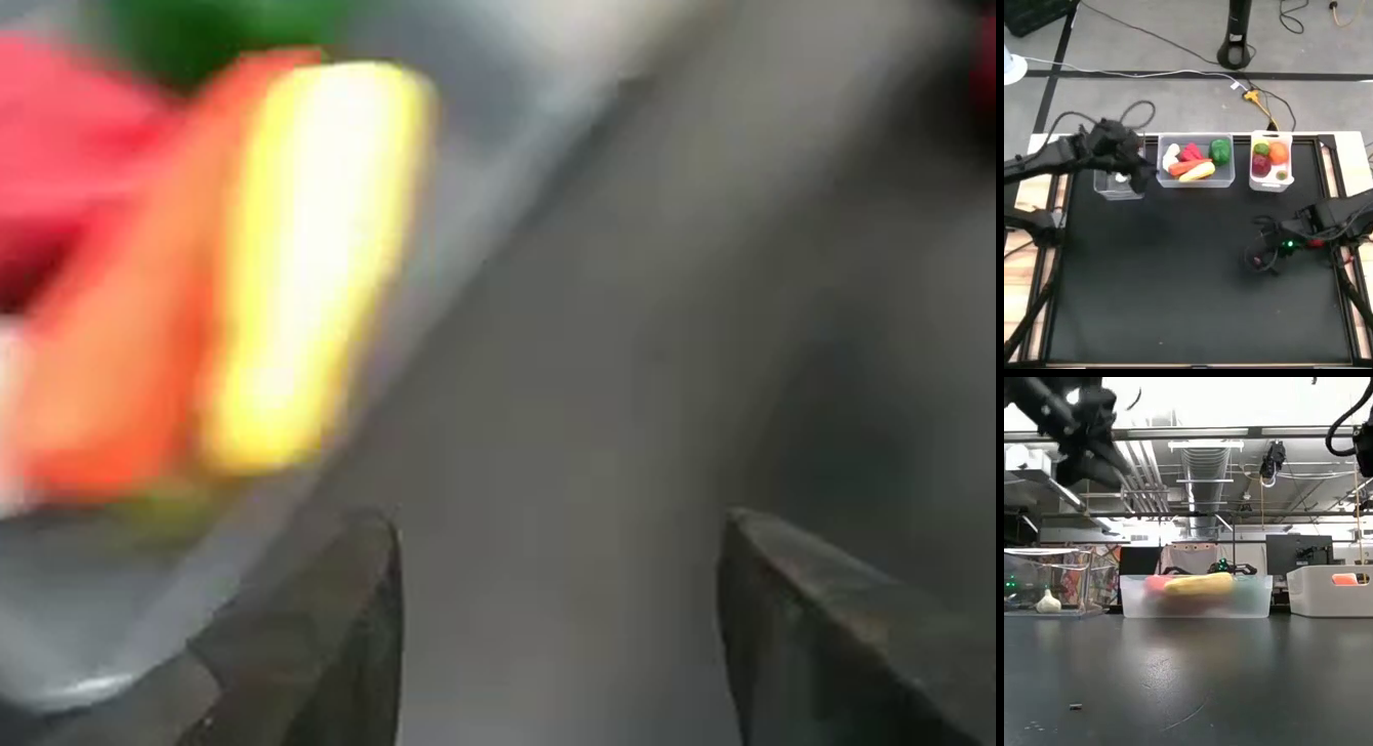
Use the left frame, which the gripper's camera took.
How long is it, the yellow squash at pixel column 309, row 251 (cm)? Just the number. 11.9
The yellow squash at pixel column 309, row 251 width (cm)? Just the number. 4.6
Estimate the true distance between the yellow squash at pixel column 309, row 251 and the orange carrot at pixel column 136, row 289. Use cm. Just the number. 4.5
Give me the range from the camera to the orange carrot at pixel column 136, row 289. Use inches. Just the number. 10.7
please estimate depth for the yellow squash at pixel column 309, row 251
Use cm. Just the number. 29.0
